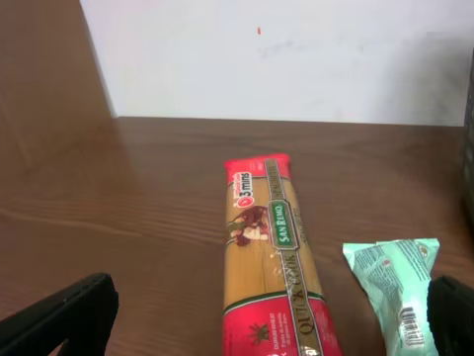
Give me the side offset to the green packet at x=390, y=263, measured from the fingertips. It comes to 9.8 cm to the right.
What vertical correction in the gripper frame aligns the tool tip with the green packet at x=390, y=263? It's 10.5 cm down.
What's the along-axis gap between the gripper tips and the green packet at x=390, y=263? 13.3 cm from the fingertips.
